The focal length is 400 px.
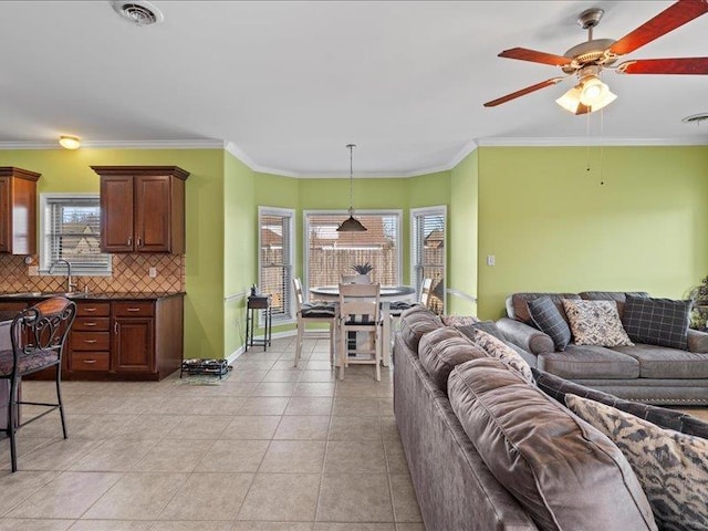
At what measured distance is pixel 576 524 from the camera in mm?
820

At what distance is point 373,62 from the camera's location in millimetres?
2740

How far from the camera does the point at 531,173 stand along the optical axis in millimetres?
4559

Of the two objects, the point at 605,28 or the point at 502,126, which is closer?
the point at 605,28

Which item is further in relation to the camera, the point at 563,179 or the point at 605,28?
the point at 563,179

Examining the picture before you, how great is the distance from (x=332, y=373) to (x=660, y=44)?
3.93m

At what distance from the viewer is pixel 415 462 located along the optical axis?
2020mm

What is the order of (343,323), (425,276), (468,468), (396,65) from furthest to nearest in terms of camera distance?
(425,276) → (343,323) → (396,65) → (468,468)

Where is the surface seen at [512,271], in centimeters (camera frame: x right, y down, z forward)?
(184, 7, 457)

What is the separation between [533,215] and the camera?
179 inches

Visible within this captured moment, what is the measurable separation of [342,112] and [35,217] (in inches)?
154

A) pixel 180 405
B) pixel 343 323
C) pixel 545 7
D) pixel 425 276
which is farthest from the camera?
pixel 425 276

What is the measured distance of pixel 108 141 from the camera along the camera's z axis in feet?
15.1

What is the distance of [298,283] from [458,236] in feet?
7.50

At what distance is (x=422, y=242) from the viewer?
20.8 feet

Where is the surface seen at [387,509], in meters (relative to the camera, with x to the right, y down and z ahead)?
(0.18, 1.27, 2.06)

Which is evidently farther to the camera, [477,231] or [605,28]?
[477,231]

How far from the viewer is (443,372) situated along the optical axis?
1.69 m

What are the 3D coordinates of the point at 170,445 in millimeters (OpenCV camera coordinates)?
(-1283, 1259, 2770)

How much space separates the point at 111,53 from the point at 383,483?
3247mm

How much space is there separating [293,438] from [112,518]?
3.83ft

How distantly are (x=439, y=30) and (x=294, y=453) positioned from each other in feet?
9.27

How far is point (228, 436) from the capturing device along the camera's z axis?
2910 mm
